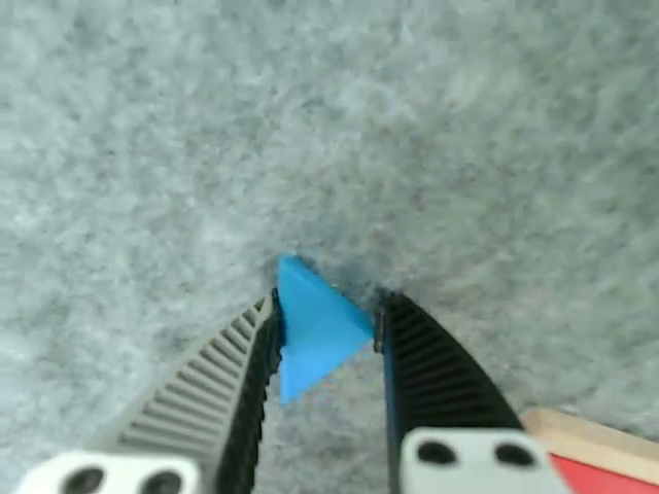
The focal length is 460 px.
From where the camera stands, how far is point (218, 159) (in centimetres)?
9.7

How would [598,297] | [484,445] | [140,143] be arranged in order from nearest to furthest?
1. [484,445]
2. [140,143]
3. [598,297]

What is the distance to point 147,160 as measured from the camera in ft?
0.32

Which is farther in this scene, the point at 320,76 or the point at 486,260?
the point at 486,260

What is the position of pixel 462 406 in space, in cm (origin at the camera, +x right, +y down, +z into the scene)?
(2.4, 2.9, 8.5)

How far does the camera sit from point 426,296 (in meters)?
0.12

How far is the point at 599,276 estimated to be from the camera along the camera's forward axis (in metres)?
0.11

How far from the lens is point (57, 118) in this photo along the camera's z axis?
9.2 centimetres

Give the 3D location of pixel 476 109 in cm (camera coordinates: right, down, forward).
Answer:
(2.9, -2.8, 9.3)

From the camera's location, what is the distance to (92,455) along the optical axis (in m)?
0.07

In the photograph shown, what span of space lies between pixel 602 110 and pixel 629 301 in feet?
0.17

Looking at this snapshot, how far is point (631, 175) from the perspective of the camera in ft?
0.33

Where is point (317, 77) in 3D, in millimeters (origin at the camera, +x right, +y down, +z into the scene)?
(-2, -33, 89)

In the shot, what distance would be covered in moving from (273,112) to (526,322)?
0.08 metres

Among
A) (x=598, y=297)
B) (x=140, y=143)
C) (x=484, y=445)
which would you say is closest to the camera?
(x=484, y=445)

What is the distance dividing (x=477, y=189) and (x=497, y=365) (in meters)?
0.05

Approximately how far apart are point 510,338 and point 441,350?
33mm

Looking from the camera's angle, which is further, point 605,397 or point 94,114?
point 605,397

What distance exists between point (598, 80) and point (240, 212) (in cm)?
7.7

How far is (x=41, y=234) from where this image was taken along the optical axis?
10.5 cm

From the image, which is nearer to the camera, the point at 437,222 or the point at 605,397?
the point at 437,222

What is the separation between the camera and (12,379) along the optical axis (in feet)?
0.42

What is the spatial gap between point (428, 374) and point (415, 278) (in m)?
0.03
